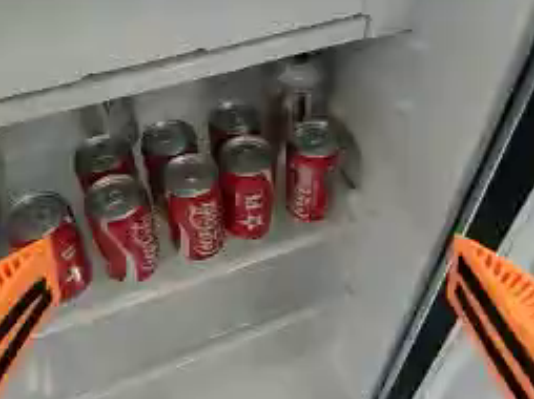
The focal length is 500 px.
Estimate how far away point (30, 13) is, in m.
0.27
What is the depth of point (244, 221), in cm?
50.8
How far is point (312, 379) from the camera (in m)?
0.78
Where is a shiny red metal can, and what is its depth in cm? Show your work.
Position in the image: (38, 215)
Opposite edges: (17, 201), (89, 276)
Size in the image = √((89 - 17)² + (276 - 201)²) = 104 px
Actual size ≈ 9.9 cm
Depth = focal length × actual size / size in the image = 500 × 9.9 / 104 = 47.6 cm
